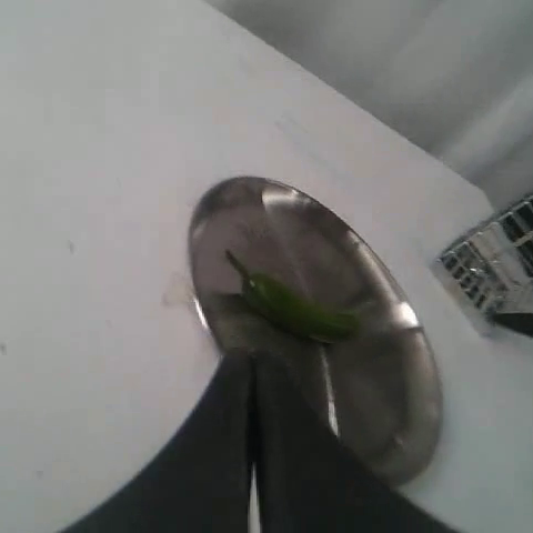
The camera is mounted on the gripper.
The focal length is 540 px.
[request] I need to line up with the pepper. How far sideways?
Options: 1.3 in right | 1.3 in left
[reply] 1.3 in right
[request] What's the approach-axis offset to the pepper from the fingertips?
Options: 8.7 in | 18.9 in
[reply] 8.7 in
